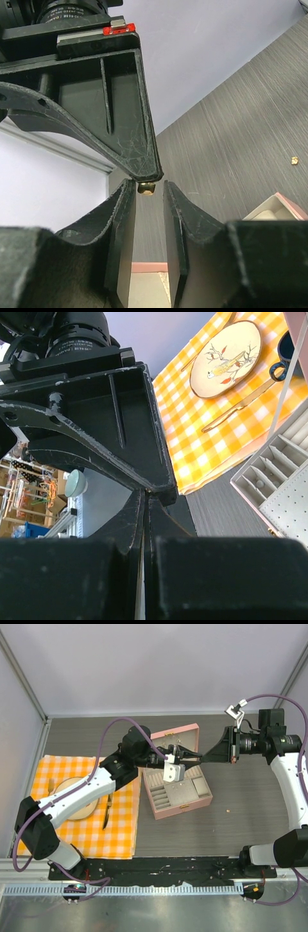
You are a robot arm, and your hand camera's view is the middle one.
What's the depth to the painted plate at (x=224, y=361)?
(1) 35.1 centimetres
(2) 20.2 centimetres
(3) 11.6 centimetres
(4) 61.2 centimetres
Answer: (4)
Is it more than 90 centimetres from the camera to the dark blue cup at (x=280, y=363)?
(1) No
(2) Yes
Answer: (1)
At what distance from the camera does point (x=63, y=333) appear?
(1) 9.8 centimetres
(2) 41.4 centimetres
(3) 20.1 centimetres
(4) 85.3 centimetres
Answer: (3)
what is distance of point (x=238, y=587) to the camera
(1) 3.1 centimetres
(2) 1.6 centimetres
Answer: (1)
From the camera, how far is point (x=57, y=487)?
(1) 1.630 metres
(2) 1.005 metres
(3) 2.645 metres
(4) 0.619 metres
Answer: (3)
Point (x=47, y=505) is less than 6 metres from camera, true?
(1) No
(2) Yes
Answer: (2)
